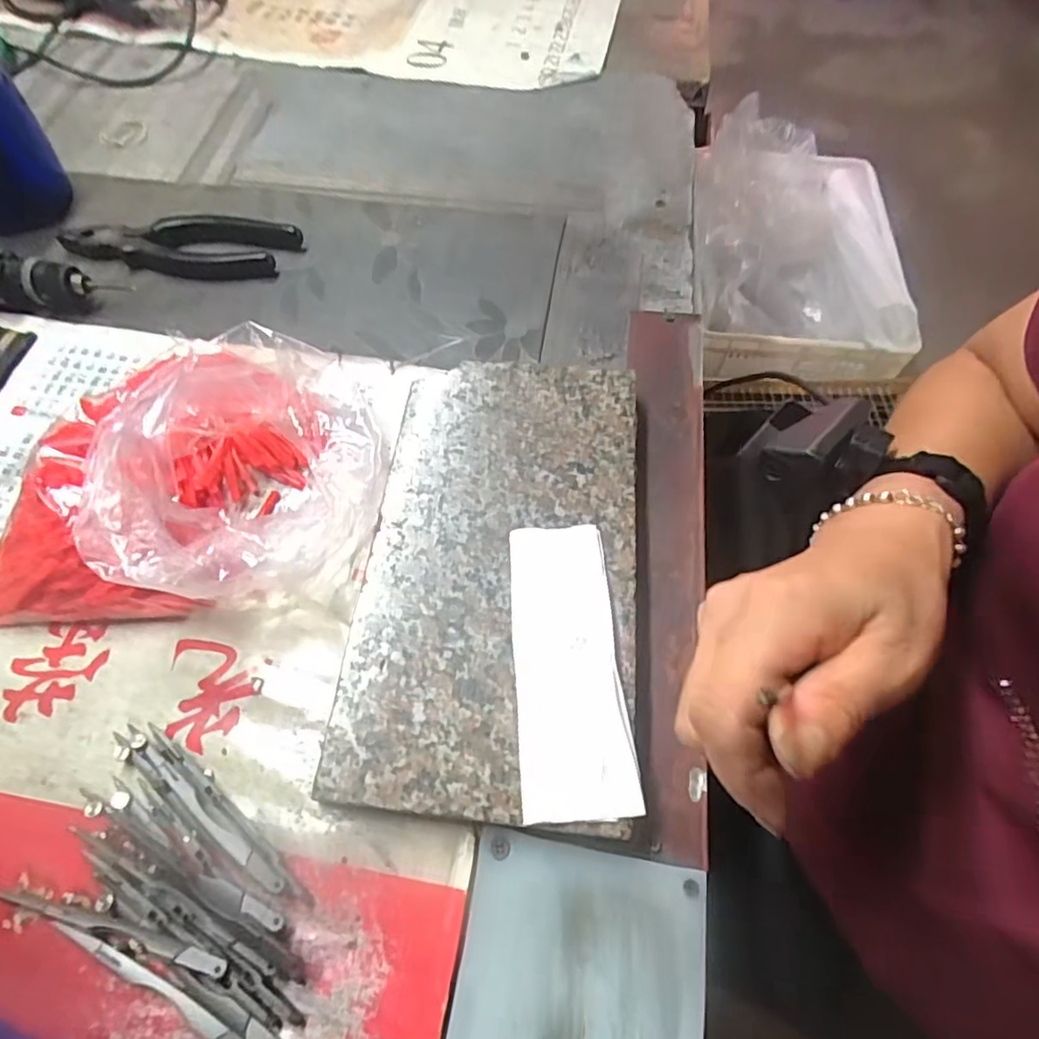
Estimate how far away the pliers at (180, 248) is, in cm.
42.7
